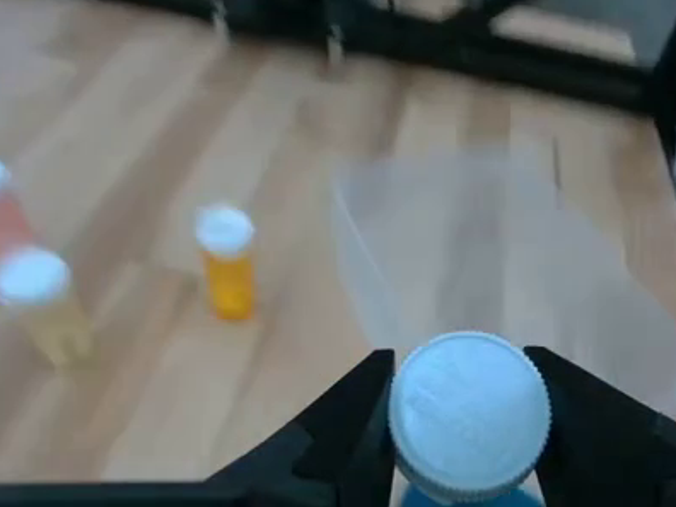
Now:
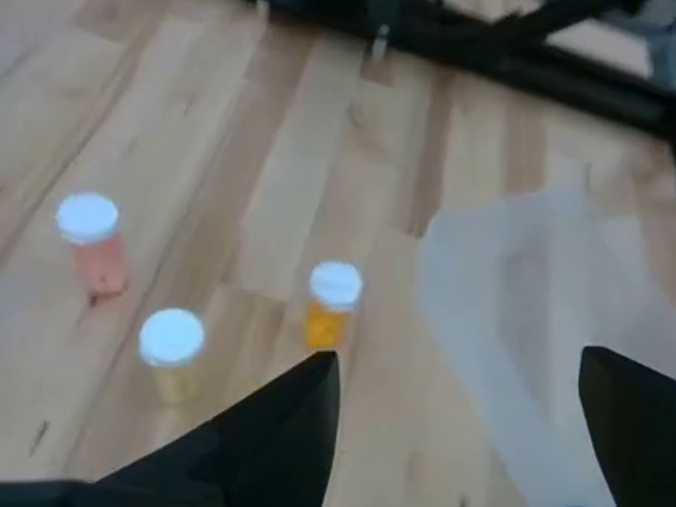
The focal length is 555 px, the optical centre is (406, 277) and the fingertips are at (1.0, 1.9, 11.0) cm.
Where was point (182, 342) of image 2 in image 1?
[40, 280]
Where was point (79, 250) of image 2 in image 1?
out of view
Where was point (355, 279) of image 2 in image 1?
[246, 224]
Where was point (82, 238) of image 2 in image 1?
out of view
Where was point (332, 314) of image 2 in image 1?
[223, 265]
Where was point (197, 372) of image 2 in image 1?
[90, 335]
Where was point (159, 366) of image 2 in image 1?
[14, 305]
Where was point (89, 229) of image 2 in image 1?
out of view
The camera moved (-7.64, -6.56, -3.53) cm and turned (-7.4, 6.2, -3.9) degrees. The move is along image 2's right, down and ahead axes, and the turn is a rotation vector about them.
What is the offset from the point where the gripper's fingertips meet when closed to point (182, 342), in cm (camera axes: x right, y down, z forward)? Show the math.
Match in image 1: (40, 280)
Lens distortion: small
With the camera's turn undone = (40, 280) rotated by (7.4, -6.2, 3.9) degrees = (-55, 176)
Disparity in x = -55 - 182 = -237 px
Pixels from centre = -55 - 406 = -461 px
Depth = (focal length · move right - pixels from centre · move ahead) / disparity = (555 · (-7.64) - (-461) · (-3.53)) / (-237) = (-4240.2 - 1627.33) / (-237) = -5867.53 / (-237) = 24.8 cm
Right of the camera = (x - centre x) · depth / focal length = (182 - 406) · 24.8 / 555 = -10.0 cm
Down from the camera = (y - centre y) · depth / focal length = (342 - 277) · 24.8 / 555 = 2.9 cm
Offset = (right, down, depth) - fingertips = (-10.0, 2.9, 24.8) - (1.0, 1.9, 11.0) = (-11.0, 1.0, 13.8) cm
Between the fingers? no
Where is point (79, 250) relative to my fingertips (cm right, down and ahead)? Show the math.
Match in image 1: out of view, so can't triangulate
Estimated depth ≈ 27.0 cm
Right of the camera ≈ -16.1 cm
Down from the camera ≈ -1.3 cm
Offset = (right, down, depth) - fingertips = (-16.1, -1.3, 27.0) - (1.0, 1.9, 11.0) = (-17.1, -3.2, 16.0) cm
Between the fingers? no
